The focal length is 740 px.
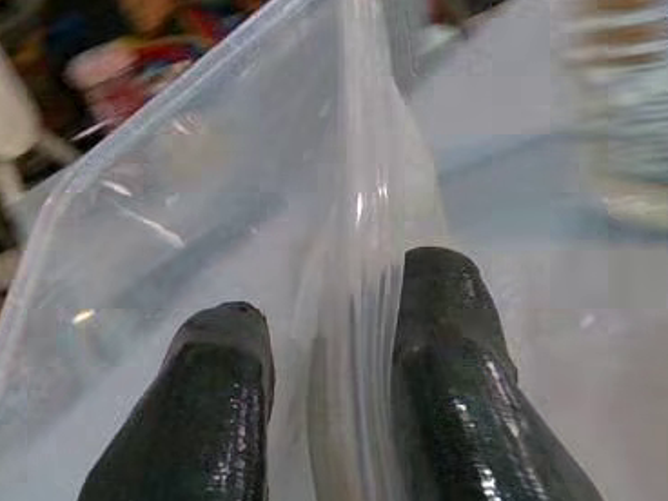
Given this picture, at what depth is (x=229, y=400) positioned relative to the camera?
0.069 m

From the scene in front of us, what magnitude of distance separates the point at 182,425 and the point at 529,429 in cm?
3.1

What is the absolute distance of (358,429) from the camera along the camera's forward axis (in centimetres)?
8.3

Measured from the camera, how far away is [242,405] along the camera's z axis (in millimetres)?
69

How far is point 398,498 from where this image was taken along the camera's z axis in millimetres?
74

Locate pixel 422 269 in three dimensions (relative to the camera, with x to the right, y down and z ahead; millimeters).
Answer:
(10, 2, 91)

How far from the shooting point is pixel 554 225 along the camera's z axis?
0.799 feet

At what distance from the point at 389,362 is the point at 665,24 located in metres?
0.132

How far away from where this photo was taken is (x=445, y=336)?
7.6 cm

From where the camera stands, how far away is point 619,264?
220 millimetres

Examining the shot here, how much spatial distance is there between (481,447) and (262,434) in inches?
0.78

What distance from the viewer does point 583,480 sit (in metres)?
0.065

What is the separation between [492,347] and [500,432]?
1.3cm

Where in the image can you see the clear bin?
(224, 189)

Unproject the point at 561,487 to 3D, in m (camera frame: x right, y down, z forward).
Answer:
(0.018, 0.019, 0.062)
